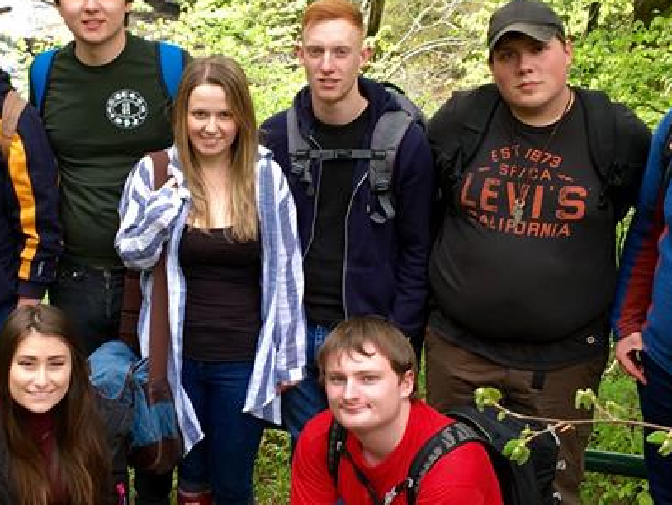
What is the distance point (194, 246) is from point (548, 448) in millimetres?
1206

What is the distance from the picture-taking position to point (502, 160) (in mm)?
3366

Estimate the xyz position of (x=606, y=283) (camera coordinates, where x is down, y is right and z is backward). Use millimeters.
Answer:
(93, 808, -3418)

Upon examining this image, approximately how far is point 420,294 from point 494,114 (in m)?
0.59

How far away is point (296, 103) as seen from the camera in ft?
11.6

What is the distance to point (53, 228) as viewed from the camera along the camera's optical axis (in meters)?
3.55

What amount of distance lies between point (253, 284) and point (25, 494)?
934 mm

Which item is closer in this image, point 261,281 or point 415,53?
point 261,281

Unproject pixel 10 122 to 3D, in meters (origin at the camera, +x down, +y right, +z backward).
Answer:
(-0.41, -1.03, -3.47)

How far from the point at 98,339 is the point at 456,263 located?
1.24 metres

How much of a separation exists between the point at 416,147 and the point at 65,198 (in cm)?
116

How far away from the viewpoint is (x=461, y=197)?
3.41 metres

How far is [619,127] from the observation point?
132 inches

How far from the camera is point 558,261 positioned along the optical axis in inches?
131

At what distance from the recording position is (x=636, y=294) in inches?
136

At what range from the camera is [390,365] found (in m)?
2.91

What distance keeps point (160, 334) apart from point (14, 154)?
738 mm

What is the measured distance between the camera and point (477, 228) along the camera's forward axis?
340 centimetres

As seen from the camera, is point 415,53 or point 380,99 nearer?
point 380,99

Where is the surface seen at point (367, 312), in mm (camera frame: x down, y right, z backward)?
(189, 95, -3494)
